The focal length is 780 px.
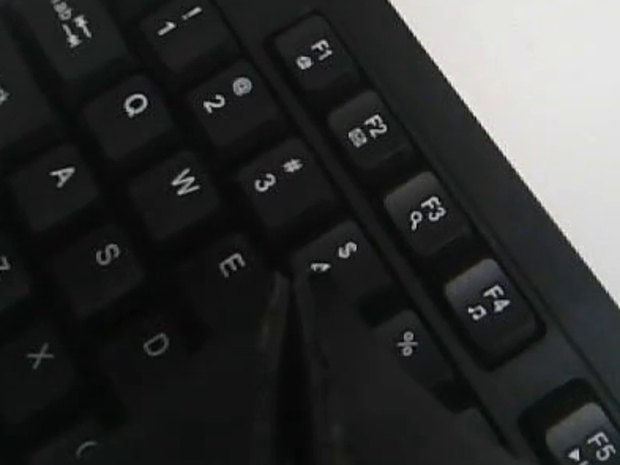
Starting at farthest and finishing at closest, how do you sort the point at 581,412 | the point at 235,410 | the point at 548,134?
the point at 548,134, the point at 581,412, the point at 235,410

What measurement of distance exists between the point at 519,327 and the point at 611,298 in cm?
1.8

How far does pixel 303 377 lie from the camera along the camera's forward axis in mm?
95

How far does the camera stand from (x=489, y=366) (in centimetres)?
14.2

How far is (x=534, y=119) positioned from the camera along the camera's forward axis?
16.6cm

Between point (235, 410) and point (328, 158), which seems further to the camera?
point (328, 158)

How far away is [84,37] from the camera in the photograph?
15.4 cm

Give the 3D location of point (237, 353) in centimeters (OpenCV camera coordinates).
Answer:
(-0.8, 1.4, 9.0)

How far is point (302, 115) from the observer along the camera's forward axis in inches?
5.95

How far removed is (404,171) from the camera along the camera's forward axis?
148 mm

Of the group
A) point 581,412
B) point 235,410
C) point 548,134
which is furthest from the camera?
point 548,134

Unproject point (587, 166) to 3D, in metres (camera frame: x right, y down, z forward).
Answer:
(0.058, -0.014, 0.164)

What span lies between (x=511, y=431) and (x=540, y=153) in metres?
0.06

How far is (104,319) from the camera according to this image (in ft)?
0.47

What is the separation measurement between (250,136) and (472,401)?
6.3 centimetres

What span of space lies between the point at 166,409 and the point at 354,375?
21 millimetres

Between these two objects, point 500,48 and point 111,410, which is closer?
point 111,410

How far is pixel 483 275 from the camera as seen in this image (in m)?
0.14

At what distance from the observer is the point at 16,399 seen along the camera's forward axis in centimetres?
14.3

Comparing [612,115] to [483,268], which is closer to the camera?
[483,268]

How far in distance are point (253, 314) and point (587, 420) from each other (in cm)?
6.9

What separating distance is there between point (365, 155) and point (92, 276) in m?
0.06

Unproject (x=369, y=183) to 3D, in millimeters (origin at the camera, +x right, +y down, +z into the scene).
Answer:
(11, -9, 148)
